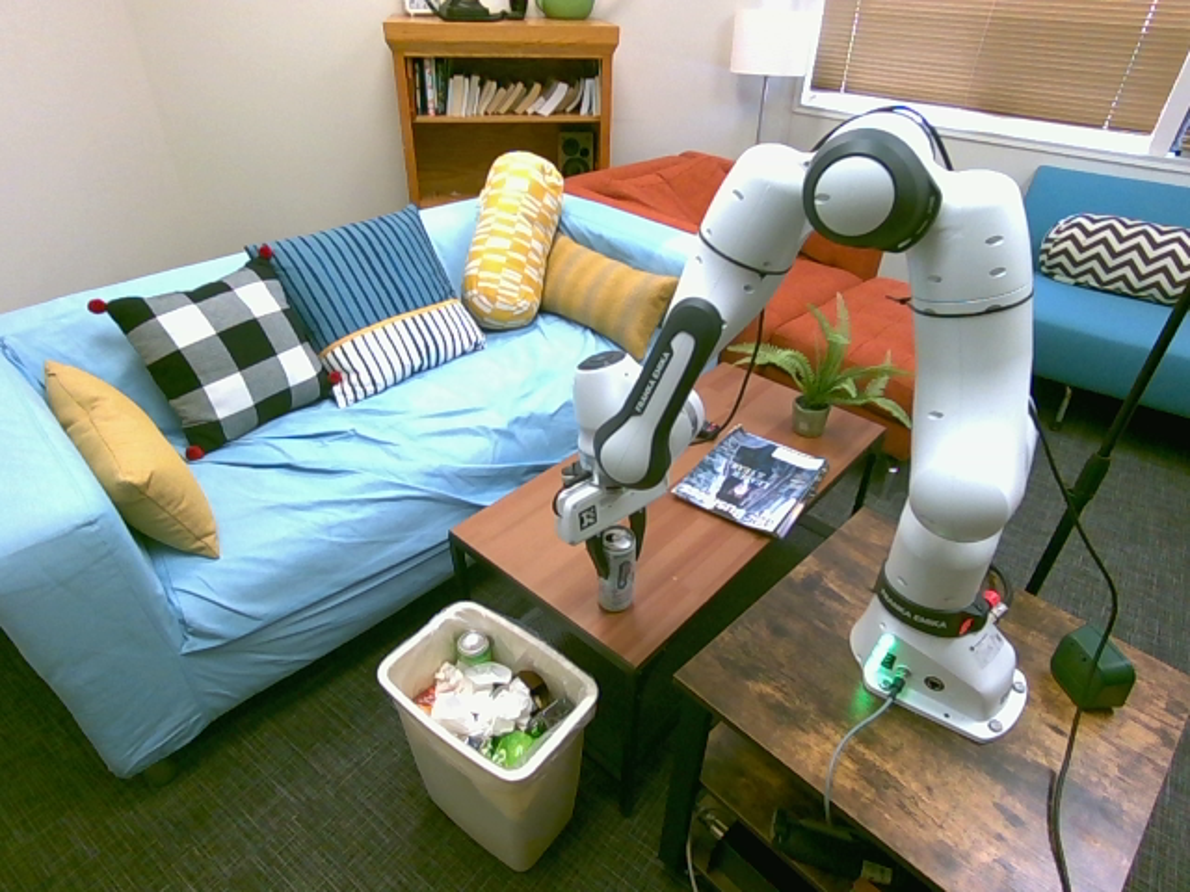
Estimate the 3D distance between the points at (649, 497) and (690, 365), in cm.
34.3
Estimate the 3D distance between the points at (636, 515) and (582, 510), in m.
0.123
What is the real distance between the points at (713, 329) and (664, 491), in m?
0.390
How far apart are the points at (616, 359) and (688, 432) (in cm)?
13.6
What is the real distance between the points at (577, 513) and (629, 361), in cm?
22.3
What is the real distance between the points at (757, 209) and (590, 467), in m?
0.425
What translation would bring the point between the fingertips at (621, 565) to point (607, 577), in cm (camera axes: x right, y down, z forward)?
-2.4, 1.2, -3.1
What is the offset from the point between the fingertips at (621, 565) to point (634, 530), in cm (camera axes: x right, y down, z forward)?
2.0, -5.6, -1.0
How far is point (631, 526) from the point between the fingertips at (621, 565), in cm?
6.3
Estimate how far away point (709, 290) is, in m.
0.801
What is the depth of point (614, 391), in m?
0.968
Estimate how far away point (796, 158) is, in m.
0.740
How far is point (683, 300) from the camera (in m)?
0.812
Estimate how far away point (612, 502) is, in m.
1.067
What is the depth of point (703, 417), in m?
0.978
